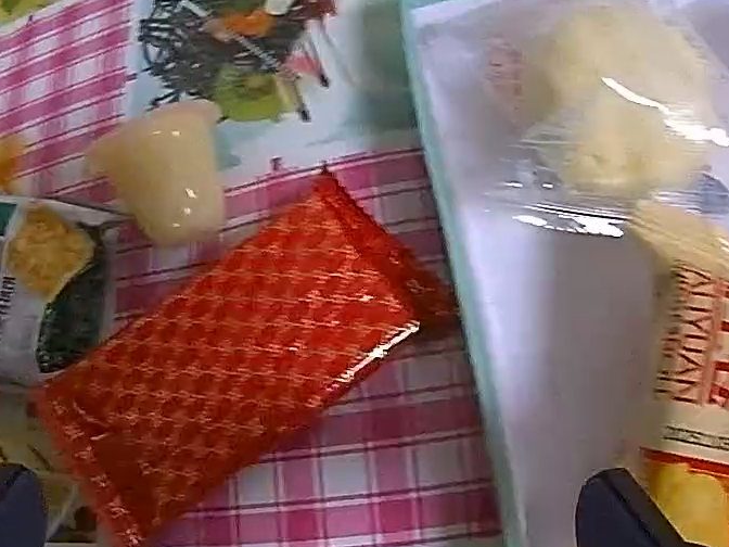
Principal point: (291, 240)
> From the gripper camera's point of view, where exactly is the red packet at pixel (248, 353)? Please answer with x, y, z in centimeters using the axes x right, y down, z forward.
(-1.6, 2.1, 18.5)
